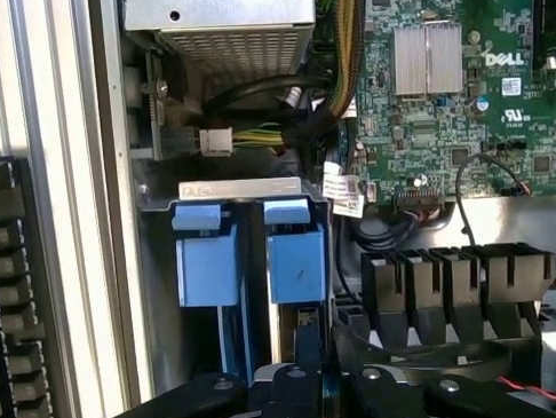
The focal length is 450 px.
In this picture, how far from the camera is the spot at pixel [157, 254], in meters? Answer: 0.168 m from the camera.
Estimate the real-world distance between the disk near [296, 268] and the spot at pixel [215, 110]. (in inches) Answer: Approximately 3.9 in.
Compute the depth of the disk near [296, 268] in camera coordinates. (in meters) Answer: About 0.170 m from the camera.
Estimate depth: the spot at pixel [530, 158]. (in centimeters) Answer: Approximately 30.4 cm.
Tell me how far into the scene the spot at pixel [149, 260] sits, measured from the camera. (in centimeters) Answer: Approximately 16.2 cm.
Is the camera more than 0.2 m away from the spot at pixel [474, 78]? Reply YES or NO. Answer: YES
